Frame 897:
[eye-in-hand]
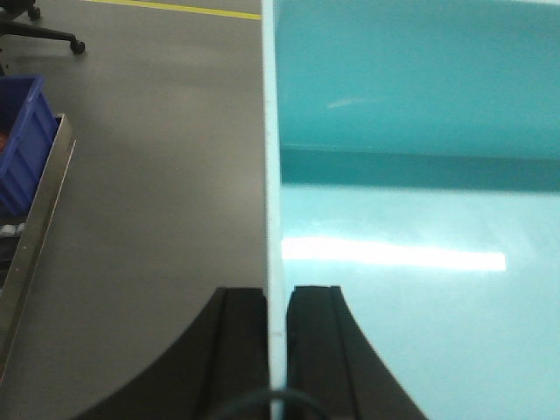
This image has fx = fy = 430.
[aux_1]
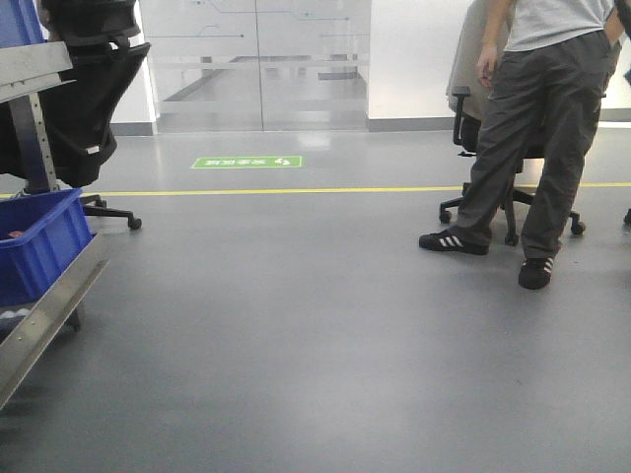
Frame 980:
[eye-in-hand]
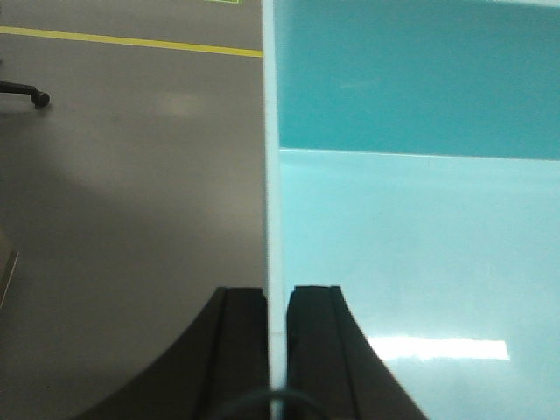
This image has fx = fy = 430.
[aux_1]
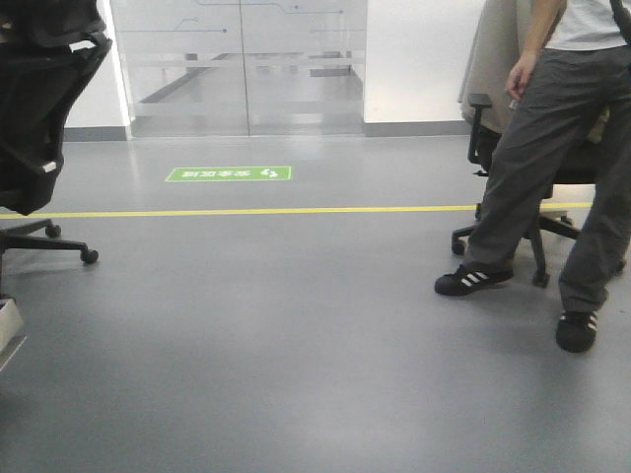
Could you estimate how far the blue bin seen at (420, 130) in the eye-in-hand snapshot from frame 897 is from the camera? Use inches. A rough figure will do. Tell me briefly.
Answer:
Somewhere near 10 inches.
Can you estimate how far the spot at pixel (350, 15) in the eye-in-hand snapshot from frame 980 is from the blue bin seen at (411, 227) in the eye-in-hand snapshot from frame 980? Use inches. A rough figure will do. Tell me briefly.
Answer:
About 5 inches, straight-line.
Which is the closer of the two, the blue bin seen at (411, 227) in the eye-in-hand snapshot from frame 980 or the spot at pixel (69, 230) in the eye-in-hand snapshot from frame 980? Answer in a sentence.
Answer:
I'd say the blue bin seen at (411, 227) in the eye-in-hand snapshot from frame 980.
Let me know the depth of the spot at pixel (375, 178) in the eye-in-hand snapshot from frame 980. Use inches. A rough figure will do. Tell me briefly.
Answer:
Around 10 inches.
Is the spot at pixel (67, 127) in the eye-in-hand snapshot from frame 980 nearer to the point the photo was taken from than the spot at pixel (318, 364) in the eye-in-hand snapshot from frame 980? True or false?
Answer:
False
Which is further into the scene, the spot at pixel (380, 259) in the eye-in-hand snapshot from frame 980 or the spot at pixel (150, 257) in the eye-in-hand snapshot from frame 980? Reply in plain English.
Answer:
The spot at pixel (150, 257) in the eye-in-hand snapshot from frame 980.
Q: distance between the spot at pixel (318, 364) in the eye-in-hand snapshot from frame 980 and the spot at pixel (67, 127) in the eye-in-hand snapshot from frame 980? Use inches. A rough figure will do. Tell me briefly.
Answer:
roughly 70 inches
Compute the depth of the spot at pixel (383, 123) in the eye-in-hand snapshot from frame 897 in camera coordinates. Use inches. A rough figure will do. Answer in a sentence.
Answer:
It's about 10 inches away.
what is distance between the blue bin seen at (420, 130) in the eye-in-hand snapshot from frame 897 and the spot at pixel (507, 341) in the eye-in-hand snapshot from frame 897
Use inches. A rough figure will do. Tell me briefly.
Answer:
About 5 inches, straight-line.
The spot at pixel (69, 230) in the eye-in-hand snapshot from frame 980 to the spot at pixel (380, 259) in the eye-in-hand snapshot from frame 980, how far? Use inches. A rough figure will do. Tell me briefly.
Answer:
About 55 inches.
